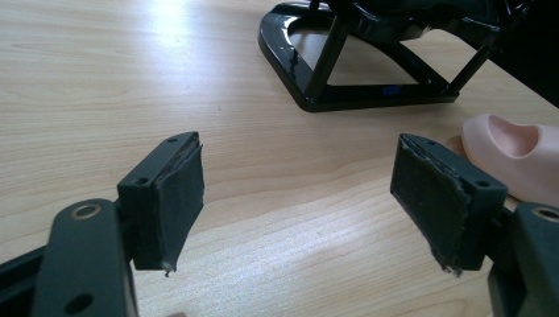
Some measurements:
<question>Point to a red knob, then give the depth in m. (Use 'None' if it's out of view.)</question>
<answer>None</answer>
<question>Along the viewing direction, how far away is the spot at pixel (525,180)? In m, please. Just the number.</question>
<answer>0.282</answer>
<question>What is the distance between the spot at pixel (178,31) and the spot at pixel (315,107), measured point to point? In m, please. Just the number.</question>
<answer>0.183</answer>
